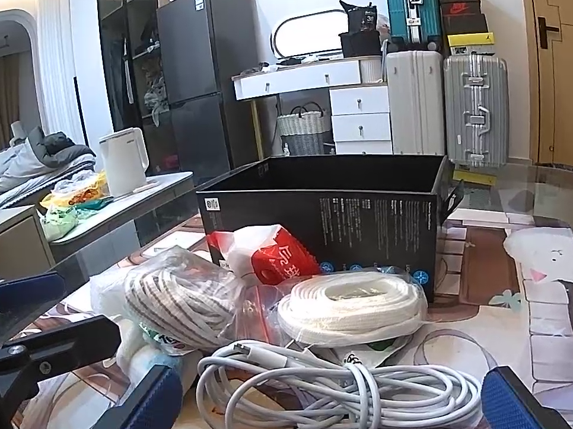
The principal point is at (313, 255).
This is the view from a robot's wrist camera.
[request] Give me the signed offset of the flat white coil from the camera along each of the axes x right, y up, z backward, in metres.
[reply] 0.010, -0.018, -0.186
